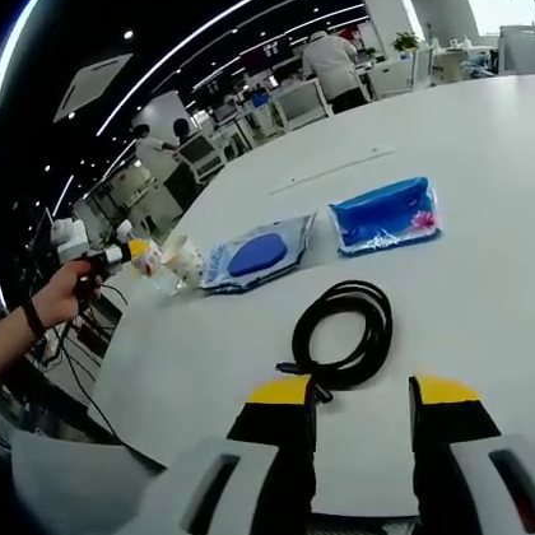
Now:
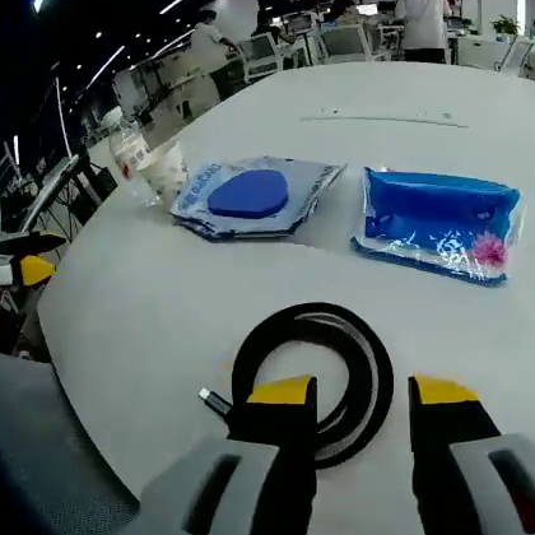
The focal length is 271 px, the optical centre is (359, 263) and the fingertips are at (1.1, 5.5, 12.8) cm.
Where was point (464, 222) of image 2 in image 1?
[402, 212]
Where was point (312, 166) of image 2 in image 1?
[294, 220]
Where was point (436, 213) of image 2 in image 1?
[383, 214]
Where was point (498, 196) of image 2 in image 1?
[415, 186]
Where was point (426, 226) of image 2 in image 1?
[380, 224]
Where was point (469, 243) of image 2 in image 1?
[409, 222]
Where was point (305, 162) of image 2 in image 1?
[288, 220]
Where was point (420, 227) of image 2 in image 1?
[377, 226]
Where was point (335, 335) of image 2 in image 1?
[352, 301]
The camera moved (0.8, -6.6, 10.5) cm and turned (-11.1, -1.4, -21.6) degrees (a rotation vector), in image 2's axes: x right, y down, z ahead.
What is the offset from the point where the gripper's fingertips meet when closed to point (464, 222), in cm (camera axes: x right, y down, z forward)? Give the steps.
Same point in image 1: (402, 212)
Lens distortion: small
Corrected for the turn = (402, 212) rotated by (11.1, 1.4, 21.6) degrees = (438, 178)
Shift in y = 178 - 222 = -44 px
Pixels from centre = 178 - 263 = -85 px
Depth = (focal length · move down - pixels from centre · move ahead) / shift = (271 · (-6.6) - (-85) · 10.5) / (-44) = (-1788.6 - (-892.5)) / (-44) = -896.1 / (-44) = 20.4 cm
Right of the camera ≈ 8.4 cm
Down from the camera ≈ -3.3 cm
Offset = (right, down, depth) - fingertips = (8.4, -3.3, 20.4) - (1.1, 5.5, 12.8) = (7.3, -8.8, 7.6) cm
Between the fingers? no
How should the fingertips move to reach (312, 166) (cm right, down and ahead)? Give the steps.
Same point in image 1: (294, 220)
Lens distortion: too large to triangulate
Estimated depth ≈ 29.3 cm
Right of the camera ≈ -5.4 cm
Down from the camera ≈ -11.2 cm
Offset = (right, down, depth) - fingertips = (-5.4, -11.2, 29.3) - (1.1, 5.5, 12.8) = (-6.5, -16.7, 16.5) cm
Between the fingers? no
